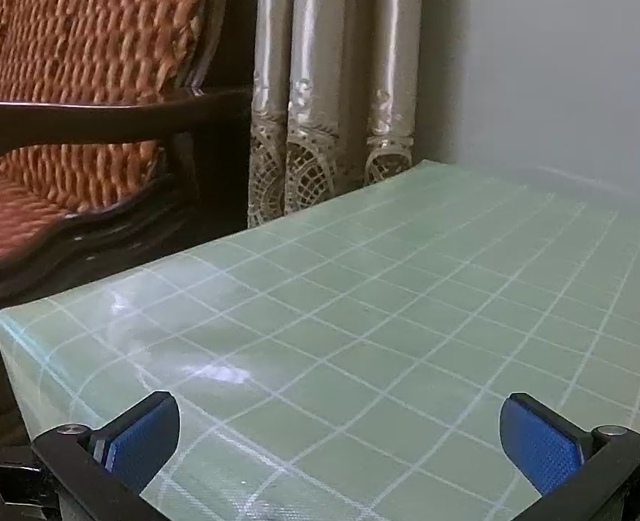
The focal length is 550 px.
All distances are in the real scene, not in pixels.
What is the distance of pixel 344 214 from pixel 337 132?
0.24m

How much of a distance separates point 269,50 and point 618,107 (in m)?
0.42

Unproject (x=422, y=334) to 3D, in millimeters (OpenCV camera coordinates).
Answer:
(55, 40, 291)

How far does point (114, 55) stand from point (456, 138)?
0.58 metres

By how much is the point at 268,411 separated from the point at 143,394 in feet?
0.19

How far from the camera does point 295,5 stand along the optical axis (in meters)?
0.60

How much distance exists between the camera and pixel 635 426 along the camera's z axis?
0.22 meters

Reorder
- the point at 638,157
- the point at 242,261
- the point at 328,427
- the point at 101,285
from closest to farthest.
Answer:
the point at 328,427 < the point at 101,285 < the point at 242,261 < the point at 638,157

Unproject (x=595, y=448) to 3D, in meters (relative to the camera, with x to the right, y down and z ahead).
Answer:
(0.053, 0.037, 0.092)

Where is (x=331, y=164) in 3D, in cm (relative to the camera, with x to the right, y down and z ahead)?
(1.4, -11.8, 66.7)

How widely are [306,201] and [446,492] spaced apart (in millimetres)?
511

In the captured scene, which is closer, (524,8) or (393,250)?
(393,250)

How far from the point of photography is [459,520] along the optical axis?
172 mm

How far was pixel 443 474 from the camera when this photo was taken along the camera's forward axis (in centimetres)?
19.5

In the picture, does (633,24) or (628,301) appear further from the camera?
(633,24)

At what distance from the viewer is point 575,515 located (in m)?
0.07

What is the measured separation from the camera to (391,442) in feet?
0.69

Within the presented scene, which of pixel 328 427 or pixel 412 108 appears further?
pixel 412 108

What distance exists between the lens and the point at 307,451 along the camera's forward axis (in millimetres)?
204

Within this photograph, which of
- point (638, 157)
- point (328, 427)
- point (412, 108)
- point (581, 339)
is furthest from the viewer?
point (412, 108)

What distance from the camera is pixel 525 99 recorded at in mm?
613

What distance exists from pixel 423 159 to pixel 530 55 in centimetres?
20.8

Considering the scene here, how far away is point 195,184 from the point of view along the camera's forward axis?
743mm
